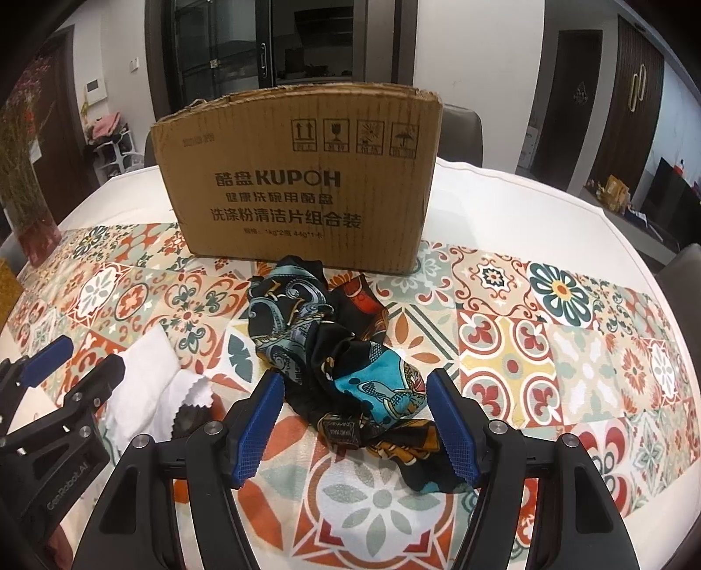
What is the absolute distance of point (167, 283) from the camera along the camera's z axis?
0.769 ft

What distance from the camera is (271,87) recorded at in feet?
3.511

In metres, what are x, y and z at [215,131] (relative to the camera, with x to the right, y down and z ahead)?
(-0.102, -0.125, 0.150)

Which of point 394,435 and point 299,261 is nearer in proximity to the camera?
point 394,435

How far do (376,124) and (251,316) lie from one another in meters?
0.139

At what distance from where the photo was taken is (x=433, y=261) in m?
0.258

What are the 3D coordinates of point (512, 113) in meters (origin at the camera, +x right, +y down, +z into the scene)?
(0.757, -0.907, 0.894)

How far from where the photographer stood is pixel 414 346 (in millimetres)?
195

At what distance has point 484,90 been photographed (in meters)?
0.854

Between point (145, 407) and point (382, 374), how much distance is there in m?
0.174

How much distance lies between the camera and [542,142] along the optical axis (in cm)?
226.3

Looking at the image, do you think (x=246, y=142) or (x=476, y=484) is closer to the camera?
(x=476, y=484)

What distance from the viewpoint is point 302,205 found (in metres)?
0.195

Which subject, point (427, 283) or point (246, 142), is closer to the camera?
point (246, 142)

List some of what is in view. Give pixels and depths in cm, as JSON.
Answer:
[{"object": "crumpled dark patterned scarf", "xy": [332, 351], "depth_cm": 13.0}, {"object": "cardboard box", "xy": [302, 185], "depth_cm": 18.1}]

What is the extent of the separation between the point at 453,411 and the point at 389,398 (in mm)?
36

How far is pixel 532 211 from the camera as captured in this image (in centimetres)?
35.4

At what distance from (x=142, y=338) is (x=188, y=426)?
10.9cm
